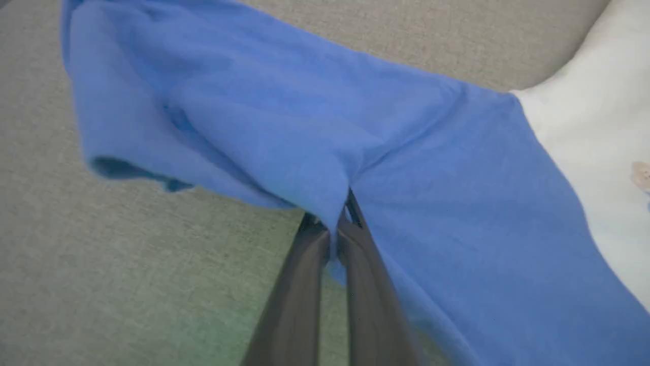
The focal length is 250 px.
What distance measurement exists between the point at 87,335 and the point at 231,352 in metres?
0.066

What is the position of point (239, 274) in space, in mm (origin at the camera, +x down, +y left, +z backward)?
(44, 37, -109)

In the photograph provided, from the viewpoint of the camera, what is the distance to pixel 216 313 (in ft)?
0.340

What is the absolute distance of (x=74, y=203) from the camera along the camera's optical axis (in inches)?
4.83

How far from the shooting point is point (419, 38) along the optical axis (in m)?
0.160

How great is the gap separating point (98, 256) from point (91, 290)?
0.048 ft

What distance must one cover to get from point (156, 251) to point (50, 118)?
4.78 inches

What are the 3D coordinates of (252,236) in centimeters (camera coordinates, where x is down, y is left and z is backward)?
(2.9, 3.3, -11.5)

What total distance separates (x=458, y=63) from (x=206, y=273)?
0.595ft

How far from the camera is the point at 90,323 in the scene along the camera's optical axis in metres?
0.103

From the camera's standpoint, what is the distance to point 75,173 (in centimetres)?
12.9

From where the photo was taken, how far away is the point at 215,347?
99 mm

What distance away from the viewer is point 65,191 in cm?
12.5

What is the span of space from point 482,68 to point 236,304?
18.7 cm

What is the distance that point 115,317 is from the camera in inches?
4.09

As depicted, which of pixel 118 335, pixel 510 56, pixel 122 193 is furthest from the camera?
pixel 510 56

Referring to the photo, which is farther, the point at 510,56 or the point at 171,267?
the point at 510,56

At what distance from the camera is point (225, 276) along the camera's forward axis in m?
0.109

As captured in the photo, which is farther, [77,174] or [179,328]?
[77,174]

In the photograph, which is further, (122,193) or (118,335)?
(122,193)

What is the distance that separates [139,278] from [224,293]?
0.041 metres

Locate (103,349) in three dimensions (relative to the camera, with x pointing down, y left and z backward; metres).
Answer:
(0.076, 0.094, -0.100)

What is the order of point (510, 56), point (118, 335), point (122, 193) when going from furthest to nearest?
point (510, 56), point (122, 193), point (118, 335)
